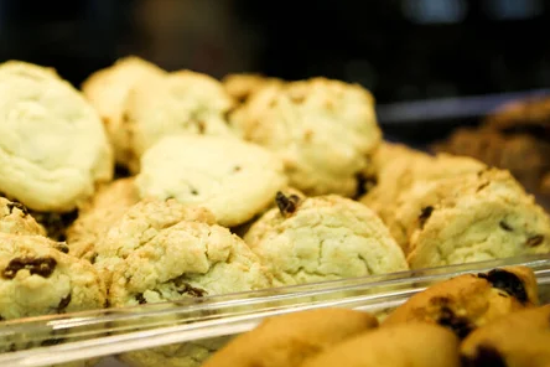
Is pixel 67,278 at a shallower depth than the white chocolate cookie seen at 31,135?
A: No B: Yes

B

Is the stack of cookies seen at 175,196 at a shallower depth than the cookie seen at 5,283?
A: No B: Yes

A

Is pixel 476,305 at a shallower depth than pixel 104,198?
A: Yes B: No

A

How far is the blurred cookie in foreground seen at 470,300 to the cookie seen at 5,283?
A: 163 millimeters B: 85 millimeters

A

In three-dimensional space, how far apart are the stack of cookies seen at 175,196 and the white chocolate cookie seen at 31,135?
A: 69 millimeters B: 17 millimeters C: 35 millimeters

A

